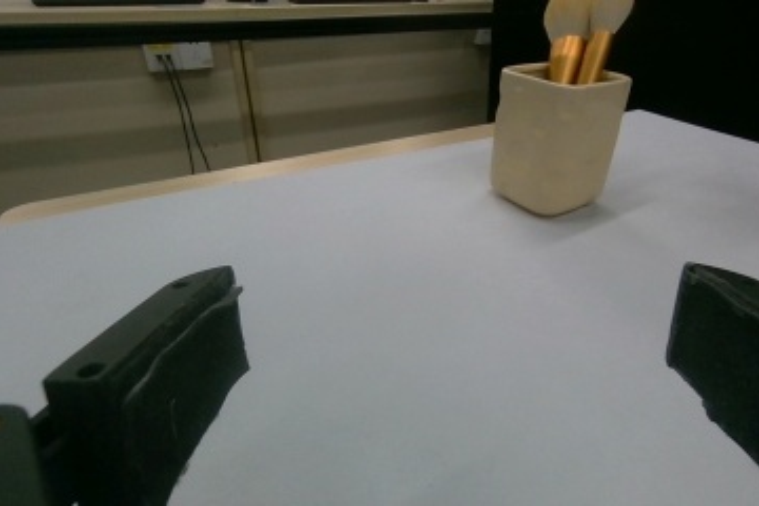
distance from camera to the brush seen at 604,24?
The depth is 366mm.
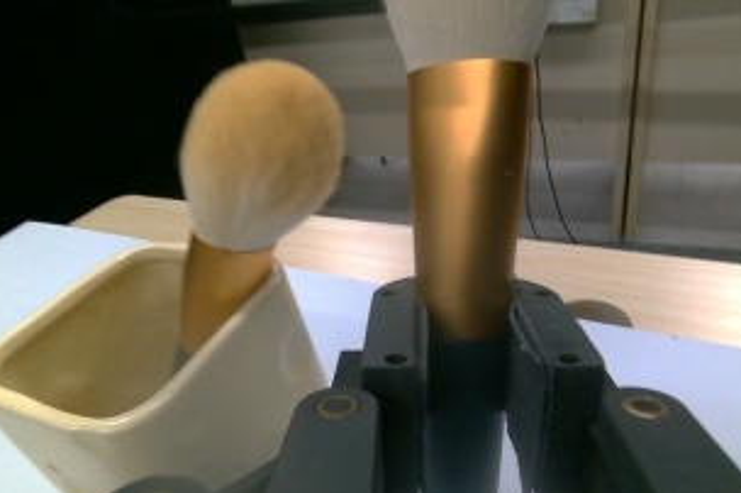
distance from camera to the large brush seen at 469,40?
The depth is 72mm.
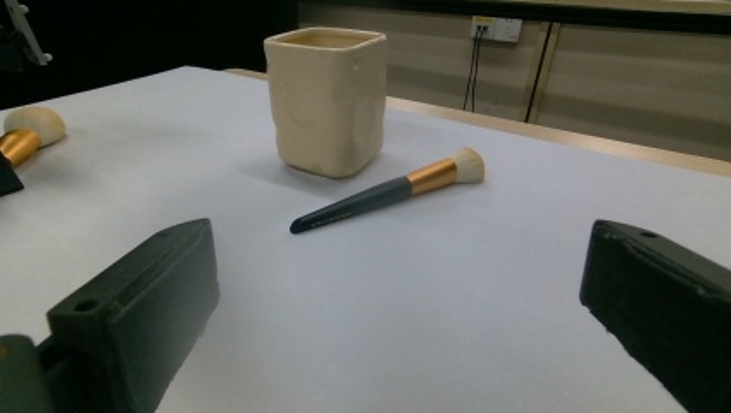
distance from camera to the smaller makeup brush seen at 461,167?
The depth is 312mm.
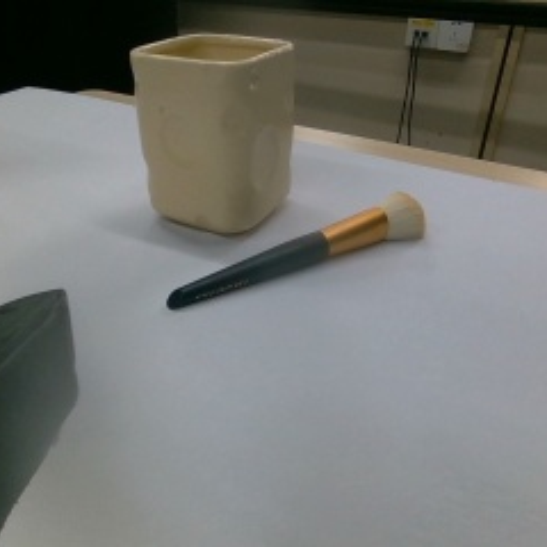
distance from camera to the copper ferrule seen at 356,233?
The depth is 302mm.
